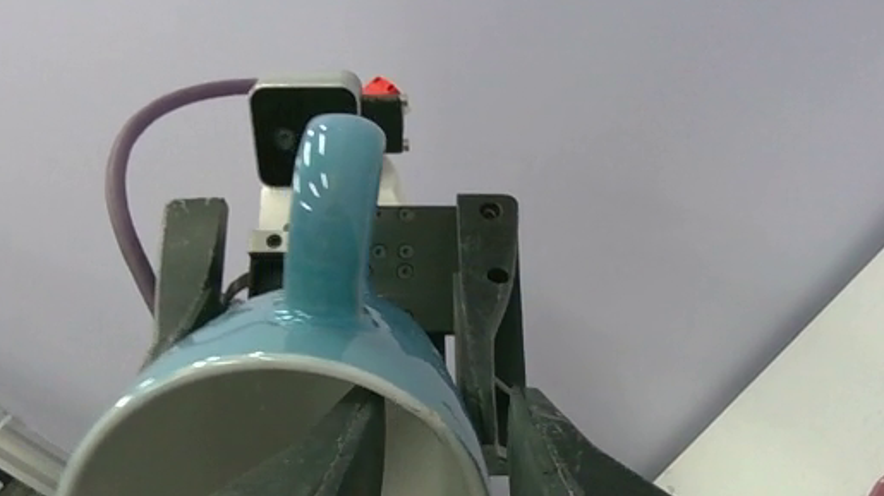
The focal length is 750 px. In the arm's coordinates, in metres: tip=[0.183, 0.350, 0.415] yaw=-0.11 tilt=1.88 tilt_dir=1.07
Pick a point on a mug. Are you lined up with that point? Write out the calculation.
Mug: pixel (351, 328)
Going straight down, the gripper lands at: (444, 397)
Gap right in the image: about -0.001 m
Gap up in the image: about 0.002 m
Image right, in the arm's axes = (cos(yaw), sin(yaw)) = (cos(-0.11), sin(-0.11)) = (0.994, -0.110)
Image up, in the arm's axes = (-sin(yaw), cos(yaw)) = (0.110, 0.994)
Move = gap right * image right + gap up * image up = -0.001 * (0.994, -0.110) + 0.002 * (0.110, 0.994) = (-0.001, 0.002) m
Goal = tip + move = (0.183, 0.350) + (-0.001, 0.002) = (0.182, 0.352) m
Length of the move = sqrt((-0.001)^2 + 0.002^2) = 0.002 m
Lined up (within 0.02 m)? 0.002 < 0.02, so yes
